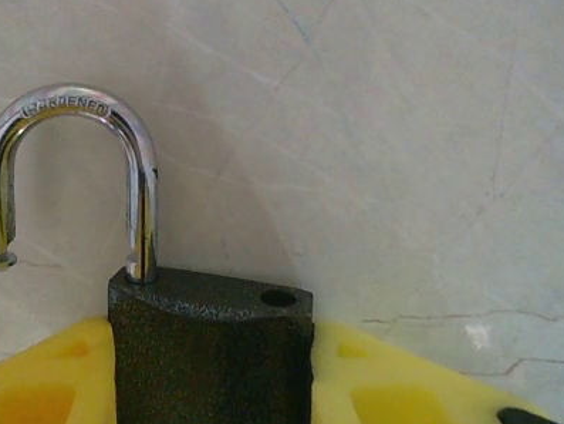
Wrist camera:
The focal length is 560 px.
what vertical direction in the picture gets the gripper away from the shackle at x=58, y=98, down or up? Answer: down
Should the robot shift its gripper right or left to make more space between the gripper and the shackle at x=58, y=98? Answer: right
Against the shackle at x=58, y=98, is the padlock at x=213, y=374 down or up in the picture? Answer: down
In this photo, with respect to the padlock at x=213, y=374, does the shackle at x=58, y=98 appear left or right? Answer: left
